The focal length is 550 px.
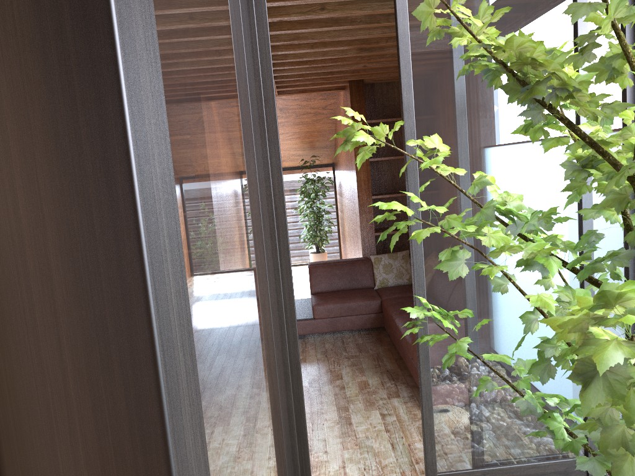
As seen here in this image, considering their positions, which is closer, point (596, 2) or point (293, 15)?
point (596, 2)

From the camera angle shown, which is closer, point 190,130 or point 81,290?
point 81,290

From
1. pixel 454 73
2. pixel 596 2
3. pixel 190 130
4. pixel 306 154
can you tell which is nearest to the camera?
pixel 190 130

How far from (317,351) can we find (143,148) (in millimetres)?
4426

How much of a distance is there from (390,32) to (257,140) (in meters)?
1.96

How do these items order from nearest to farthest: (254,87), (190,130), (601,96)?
1. (190,130)
2. (601,96)
3. (254,87)

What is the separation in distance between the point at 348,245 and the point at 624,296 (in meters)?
6.48

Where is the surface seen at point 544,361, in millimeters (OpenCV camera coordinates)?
(541, 300, 1367)

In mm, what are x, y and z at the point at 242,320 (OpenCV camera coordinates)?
(-157, 149, 1031)

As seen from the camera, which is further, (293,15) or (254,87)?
(293,15)

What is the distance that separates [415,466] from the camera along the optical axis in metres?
2.68

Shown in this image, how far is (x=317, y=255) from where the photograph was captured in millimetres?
8090

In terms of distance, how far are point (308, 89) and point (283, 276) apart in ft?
13.2

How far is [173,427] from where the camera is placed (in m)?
0.20

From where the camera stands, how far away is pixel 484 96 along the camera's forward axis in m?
2.23

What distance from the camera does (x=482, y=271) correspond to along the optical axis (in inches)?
48.0

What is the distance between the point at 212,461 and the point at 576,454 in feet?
3.46

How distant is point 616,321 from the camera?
2.20ft

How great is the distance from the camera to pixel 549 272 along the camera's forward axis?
4.33 ft

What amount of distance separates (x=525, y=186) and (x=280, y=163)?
1017mm

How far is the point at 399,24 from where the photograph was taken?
216 cm

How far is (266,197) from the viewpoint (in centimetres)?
215

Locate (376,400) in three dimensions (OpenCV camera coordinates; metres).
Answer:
(0.31, 1.01, 3.47)
